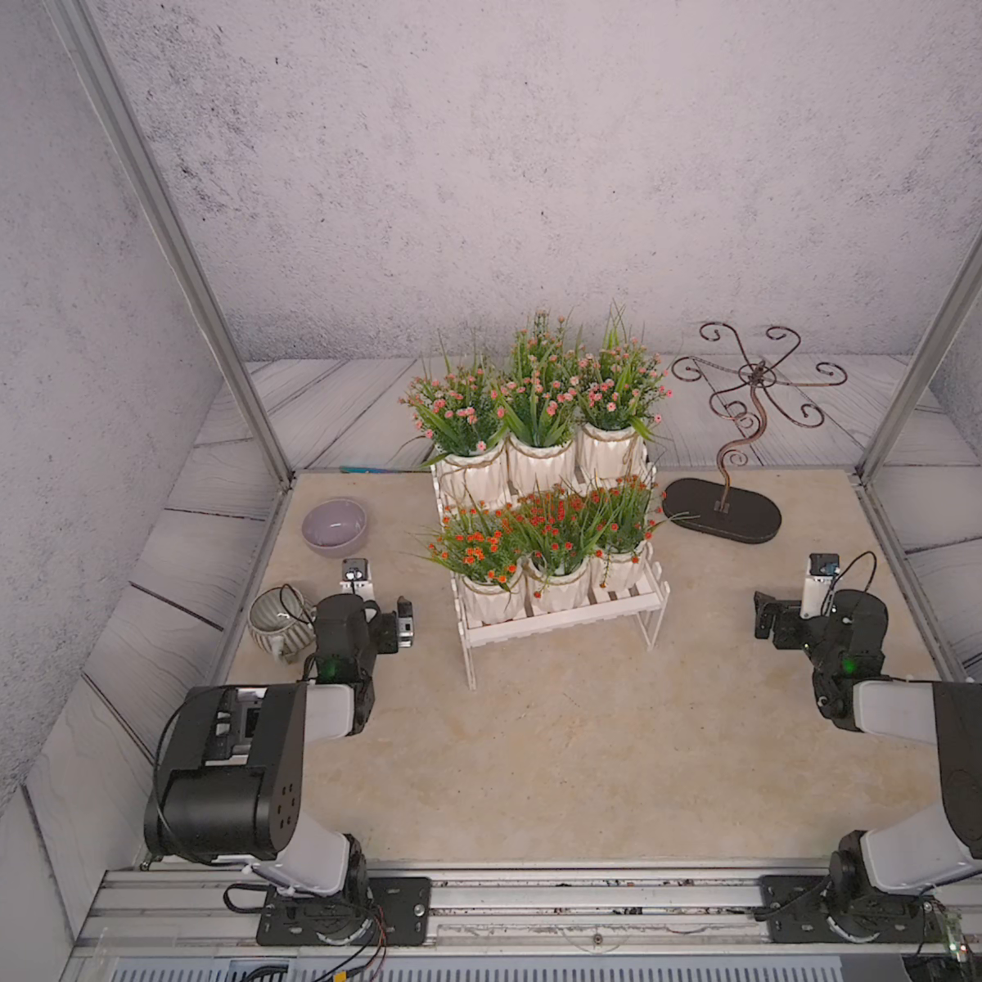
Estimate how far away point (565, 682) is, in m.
0.95
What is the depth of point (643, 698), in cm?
93.1
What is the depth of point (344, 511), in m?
1.08
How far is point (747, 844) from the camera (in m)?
0.80
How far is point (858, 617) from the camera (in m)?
0.72
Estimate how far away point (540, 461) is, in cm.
77.3
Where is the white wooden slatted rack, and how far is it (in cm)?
(642, 605), 88.0 cm
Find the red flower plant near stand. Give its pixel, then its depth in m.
(554, 531), 0.766 m
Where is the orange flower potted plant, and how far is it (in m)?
(482, 545), 0.758 m
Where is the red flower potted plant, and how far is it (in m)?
(619, 556), 0.832 m
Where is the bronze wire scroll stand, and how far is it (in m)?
(706, 508), 1.141 m
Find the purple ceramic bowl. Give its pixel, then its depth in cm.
(334, 529), 111.6 cm
